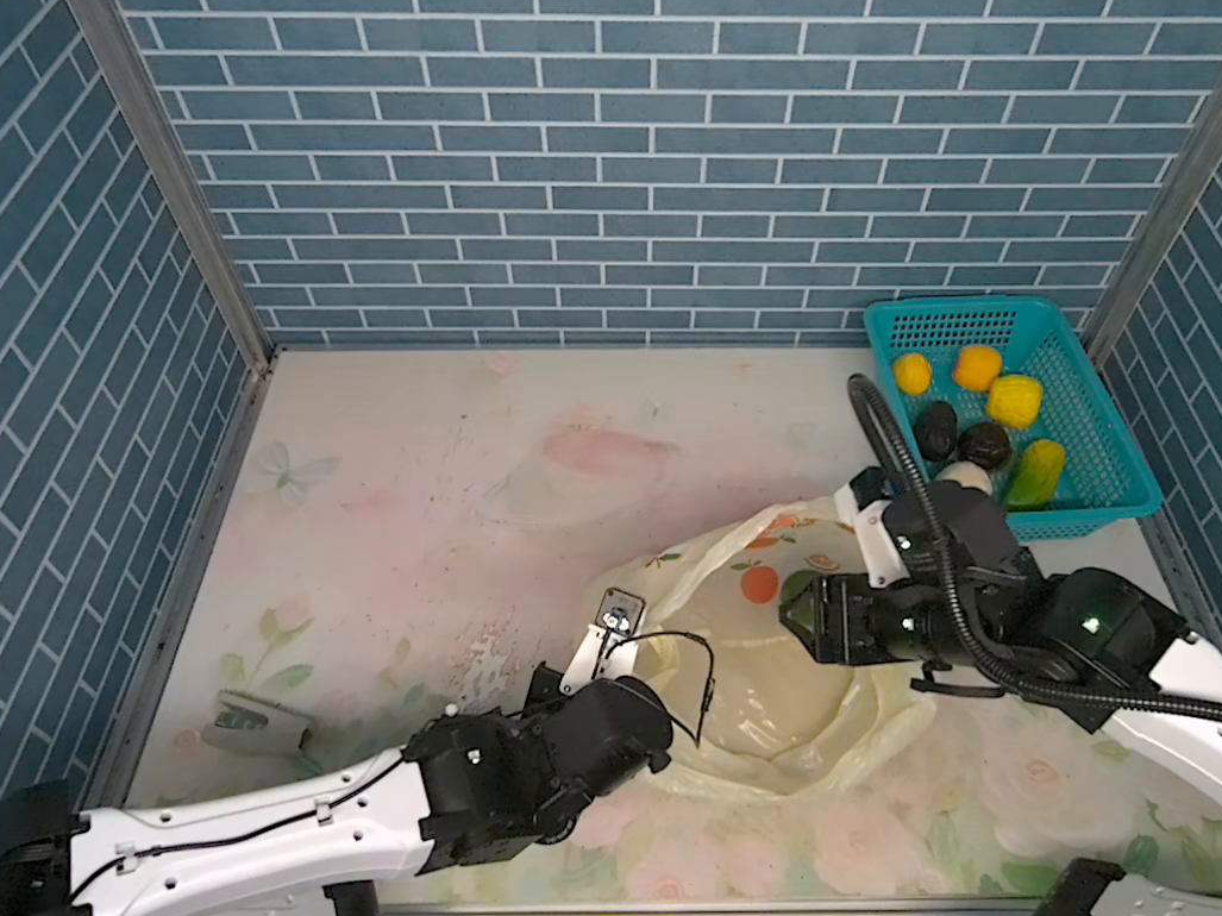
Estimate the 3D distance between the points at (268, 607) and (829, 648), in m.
0.649
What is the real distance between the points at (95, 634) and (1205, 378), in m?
1.276
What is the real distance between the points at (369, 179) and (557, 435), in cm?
39.2
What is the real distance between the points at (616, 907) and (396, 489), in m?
0.543
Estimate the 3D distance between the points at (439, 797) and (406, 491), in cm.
60.2
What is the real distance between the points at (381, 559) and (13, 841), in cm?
60.0
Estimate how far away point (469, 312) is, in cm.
123.2
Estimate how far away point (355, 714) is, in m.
0.903
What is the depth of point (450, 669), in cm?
93.9
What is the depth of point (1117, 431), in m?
1.023
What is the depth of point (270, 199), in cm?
109.0
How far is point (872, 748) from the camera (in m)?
0.744
